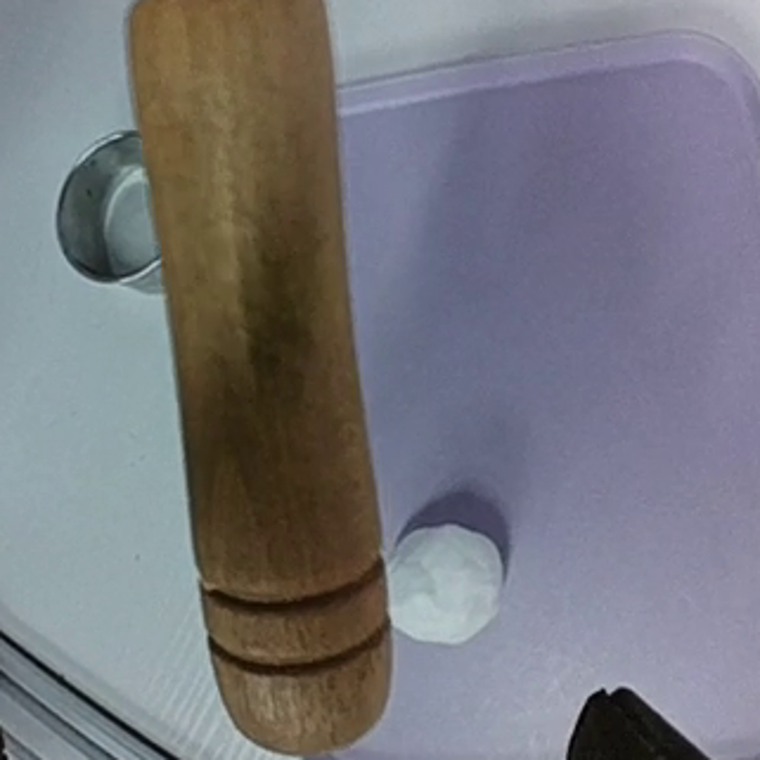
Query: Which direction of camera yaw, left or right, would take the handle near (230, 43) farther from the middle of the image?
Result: right
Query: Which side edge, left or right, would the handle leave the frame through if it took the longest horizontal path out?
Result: right
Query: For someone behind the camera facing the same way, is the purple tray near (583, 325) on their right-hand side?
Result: yes
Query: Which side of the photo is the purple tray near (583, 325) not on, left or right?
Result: left
